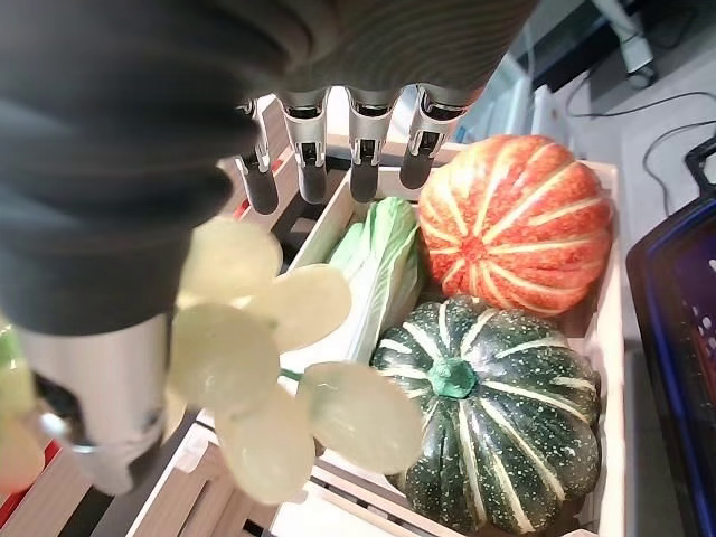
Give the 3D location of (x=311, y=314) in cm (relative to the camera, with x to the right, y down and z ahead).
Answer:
(-1.1, 1.2, 14.3)

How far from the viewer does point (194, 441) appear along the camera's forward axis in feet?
1.160

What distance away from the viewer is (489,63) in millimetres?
85

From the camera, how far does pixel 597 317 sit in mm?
371

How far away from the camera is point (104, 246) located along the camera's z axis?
1.99 inches

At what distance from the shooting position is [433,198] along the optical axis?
0.439 meters

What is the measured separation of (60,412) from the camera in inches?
2.49

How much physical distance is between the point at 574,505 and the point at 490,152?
342 millimetres

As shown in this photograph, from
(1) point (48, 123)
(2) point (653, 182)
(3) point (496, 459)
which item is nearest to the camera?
(1) point (48, 123)

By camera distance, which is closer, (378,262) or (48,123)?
(48,123)

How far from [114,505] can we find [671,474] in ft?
1.670

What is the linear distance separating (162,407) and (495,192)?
0.389 m

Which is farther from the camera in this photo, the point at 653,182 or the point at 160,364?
the point at 653,182

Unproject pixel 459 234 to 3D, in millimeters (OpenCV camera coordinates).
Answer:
(142, -59, 421)

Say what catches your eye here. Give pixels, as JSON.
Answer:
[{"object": "napa cabbage", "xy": [375, 270]}, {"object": "green pumpkin", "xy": [492, 415]}]

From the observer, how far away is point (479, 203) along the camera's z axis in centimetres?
39.4

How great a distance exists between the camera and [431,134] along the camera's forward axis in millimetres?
131

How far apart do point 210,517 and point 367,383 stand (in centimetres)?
37.8
